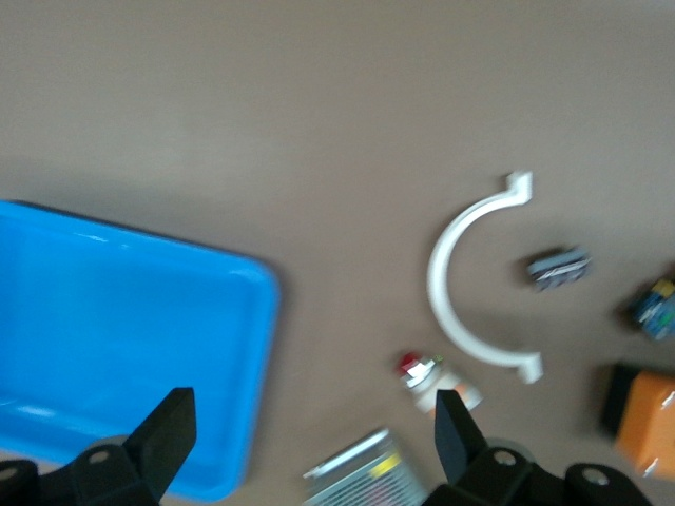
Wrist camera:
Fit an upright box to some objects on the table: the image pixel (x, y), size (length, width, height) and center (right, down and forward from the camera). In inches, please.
- white curved plastic handle: [528, 365], [7.7, 4.0, 1.1], [5.4, 1.1, 15.2] in

